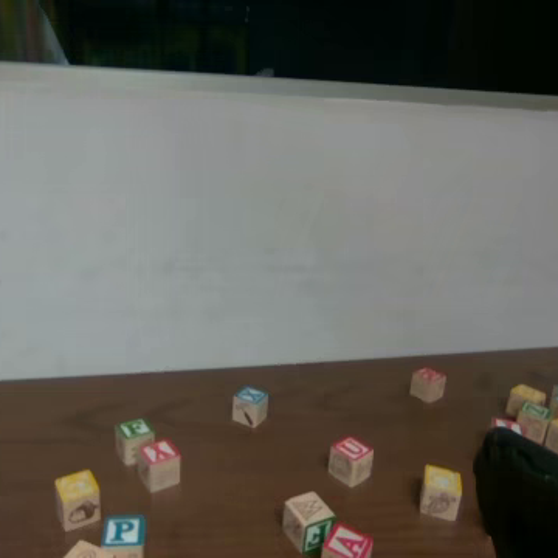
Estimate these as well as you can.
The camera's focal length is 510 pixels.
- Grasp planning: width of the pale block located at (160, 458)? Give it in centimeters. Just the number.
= 4.1
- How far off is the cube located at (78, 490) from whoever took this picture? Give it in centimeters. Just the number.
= 41.0
